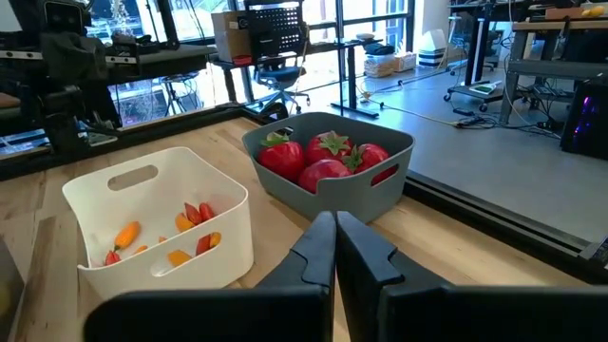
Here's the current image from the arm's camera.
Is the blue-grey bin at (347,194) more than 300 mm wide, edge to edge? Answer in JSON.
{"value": false}

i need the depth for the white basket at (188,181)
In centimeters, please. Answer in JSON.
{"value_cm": 40.5}

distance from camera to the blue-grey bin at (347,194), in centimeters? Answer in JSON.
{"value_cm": 30.2}

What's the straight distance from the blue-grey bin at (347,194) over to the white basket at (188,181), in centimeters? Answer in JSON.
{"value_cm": 22.2}

